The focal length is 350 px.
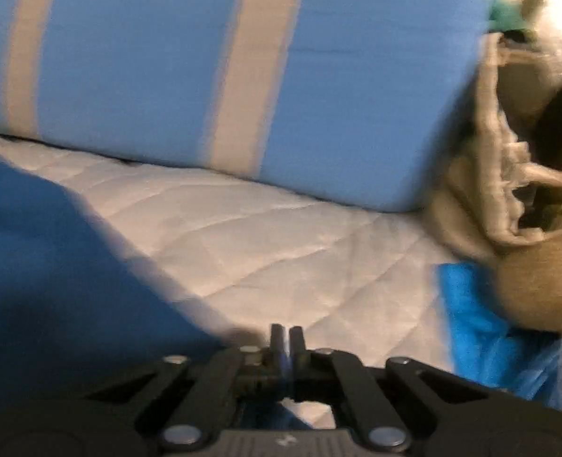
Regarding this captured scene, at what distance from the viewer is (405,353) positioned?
0.660 feet

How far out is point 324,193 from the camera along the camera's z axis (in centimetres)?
29.8

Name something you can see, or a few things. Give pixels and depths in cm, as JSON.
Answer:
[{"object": "sweatshirt", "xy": [12, 261], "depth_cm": 16.7}]

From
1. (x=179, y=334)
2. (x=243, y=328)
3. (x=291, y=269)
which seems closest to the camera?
(x=179, y=334)

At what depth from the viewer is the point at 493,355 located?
0.202 meters

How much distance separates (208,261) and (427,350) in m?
0.152

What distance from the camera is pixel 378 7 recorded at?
0.226 m

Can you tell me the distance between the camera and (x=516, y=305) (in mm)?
212

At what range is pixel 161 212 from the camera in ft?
0.743

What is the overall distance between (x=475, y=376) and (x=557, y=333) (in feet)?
0.236

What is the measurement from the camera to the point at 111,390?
6.8 centimetres

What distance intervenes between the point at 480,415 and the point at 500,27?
0.372 m

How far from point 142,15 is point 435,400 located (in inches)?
11.76

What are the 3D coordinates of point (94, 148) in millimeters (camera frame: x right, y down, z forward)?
(-168, -74, 281)

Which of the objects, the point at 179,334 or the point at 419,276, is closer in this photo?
the point at 179,334

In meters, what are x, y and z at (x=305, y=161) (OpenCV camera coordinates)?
(0.019, -0.055, 0.283)

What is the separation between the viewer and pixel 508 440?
4.4cm

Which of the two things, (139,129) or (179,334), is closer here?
(179,334)
